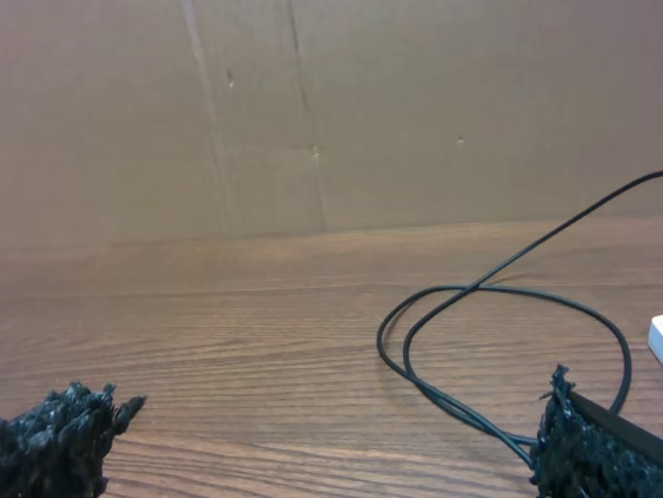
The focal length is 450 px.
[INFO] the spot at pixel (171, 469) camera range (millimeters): 318
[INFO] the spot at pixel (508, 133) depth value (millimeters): 554
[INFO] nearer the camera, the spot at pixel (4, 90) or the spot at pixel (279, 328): spot at pixel (279, 328)
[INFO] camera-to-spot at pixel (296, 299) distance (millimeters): 504
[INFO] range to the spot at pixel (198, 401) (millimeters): 377
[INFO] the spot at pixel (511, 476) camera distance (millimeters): 274
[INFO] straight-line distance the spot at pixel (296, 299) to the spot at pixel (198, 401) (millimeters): 163
